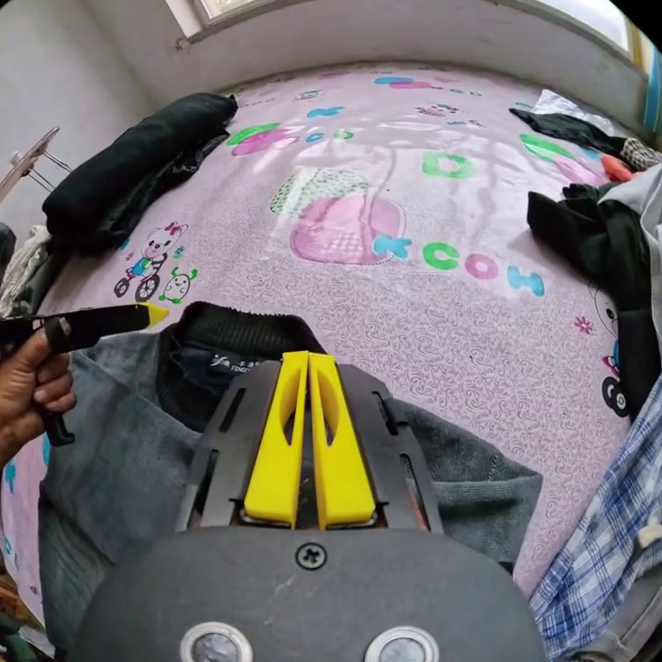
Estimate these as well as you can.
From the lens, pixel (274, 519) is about 0.052 m away.
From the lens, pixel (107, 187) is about 0.401 m away.
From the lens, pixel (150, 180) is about 0.487 m away.
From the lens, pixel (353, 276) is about 0.299 m away.
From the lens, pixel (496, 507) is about 0.146 m away.
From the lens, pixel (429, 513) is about 0.055 m away.
